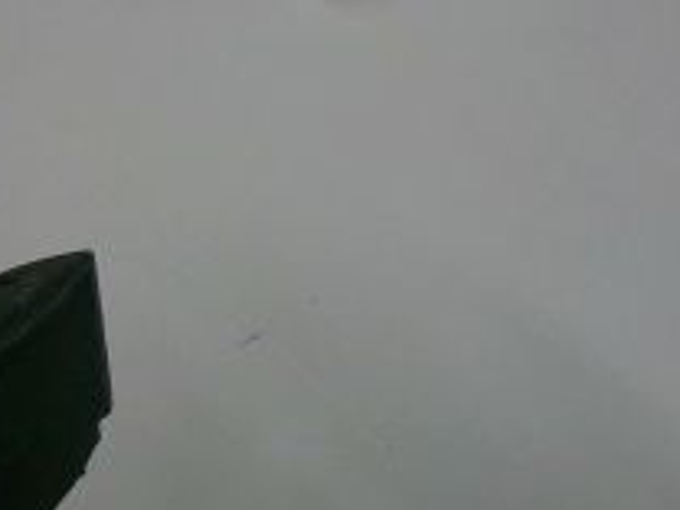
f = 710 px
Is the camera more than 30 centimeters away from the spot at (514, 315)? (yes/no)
no
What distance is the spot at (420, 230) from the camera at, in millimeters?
198 millimeters
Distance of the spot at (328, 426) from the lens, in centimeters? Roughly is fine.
16 centimeters
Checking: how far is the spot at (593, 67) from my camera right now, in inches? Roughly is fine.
10 inches
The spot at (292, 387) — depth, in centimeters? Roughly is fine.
17 centimeters
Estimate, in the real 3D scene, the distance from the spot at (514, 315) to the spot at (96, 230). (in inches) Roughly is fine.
4 inches
